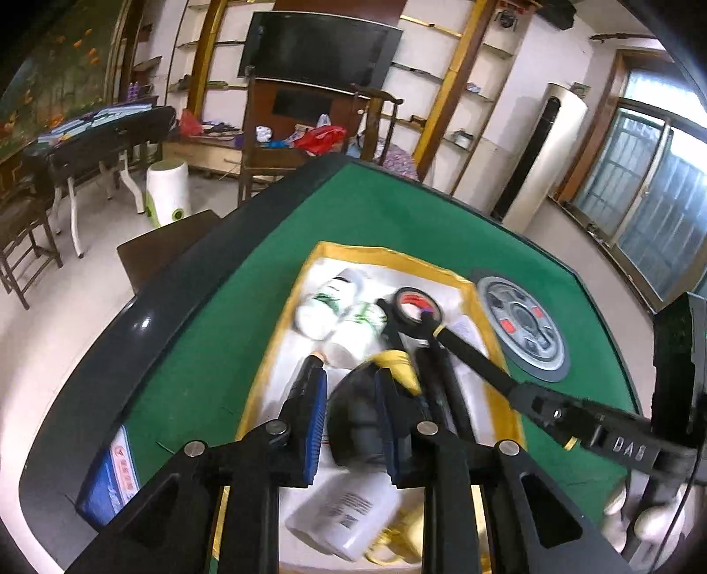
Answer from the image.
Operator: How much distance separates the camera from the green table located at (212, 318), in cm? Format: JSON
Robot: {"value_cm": 21.8}
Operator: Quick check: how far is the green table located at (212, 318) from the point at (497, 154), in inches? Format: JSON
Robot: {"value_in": 96.9}
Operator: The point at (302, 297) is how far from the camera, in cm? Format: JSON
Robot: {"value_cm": 23.3}
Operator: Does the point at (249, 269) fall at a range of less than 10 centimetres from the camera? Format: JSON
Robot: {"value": false}
